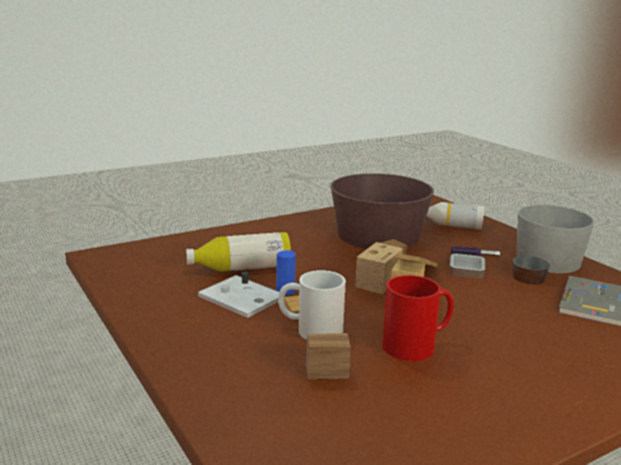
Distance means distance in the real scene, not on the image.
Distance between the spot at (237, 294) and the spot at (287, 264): 11 cm
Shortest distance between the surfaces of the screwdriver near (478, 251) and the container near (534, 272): 7 cm
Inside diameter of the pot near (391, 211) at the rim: 22 cm
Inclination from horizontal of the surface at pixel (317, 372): 90°
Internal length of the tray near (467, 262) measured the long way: 6 cm
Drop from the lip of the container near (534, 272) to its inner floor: 3 cm
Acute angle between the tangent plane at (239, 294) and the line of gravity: 89°
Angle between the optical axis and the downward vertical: 69°
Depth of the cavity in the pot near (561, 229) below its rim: 10 cm
